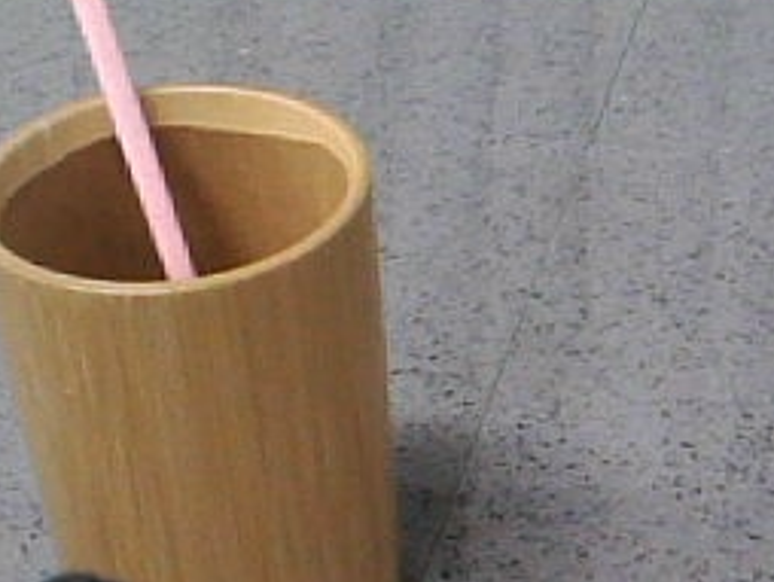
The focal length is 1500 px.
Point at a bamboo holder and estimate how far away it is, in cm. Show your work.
Position in the image: (202, 415)
Edges: (31, 453), (386, 354)
Apparent size = sqrt((386 - 31)^2 + (453 - 354)^2) = 369 px
True size: about 7.7 cm
Depth = focal length * true size / apparent size = 1500 * 7.7 / 369 = 31.3 cm
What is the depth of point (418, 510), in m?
0.416
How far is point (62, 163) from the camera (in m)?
0.332
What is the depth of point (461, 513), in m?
0.415
